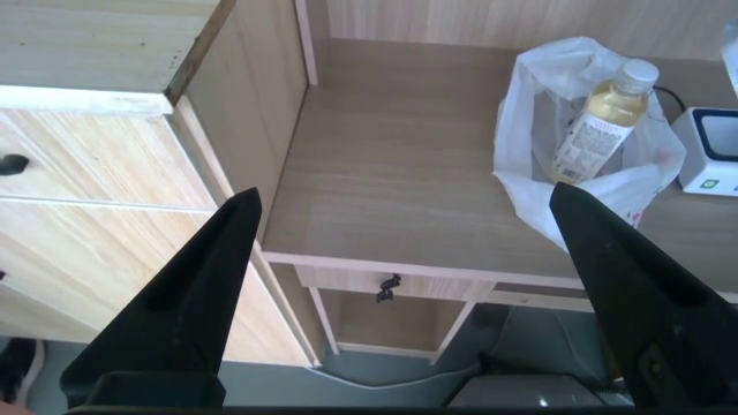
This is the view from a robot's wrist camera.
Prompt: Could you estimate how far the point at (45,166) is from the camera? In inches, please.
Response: Approximately 13.9 in.

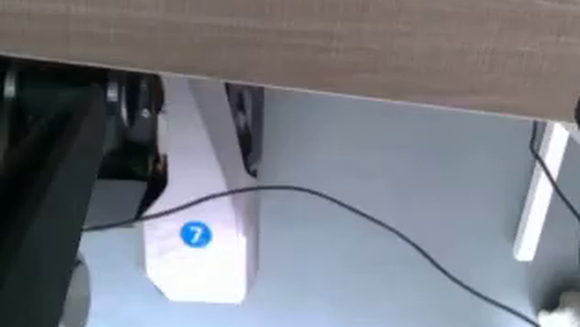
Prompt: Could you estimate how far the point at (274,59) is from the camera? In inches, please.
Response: Approximately 11.9 in.

